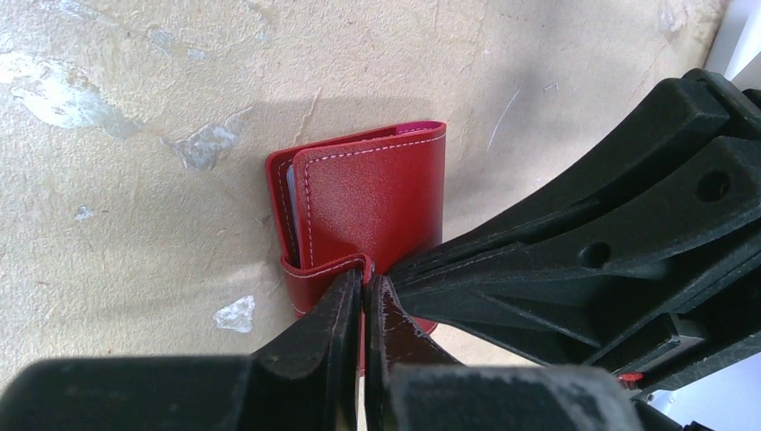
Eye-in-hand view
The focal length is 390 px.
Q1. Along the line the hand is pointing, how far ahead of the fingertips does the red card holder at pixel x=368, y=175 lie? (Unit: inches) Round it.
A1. 1

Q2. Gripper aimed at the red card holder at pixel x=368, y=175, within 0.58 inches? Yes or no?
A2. no

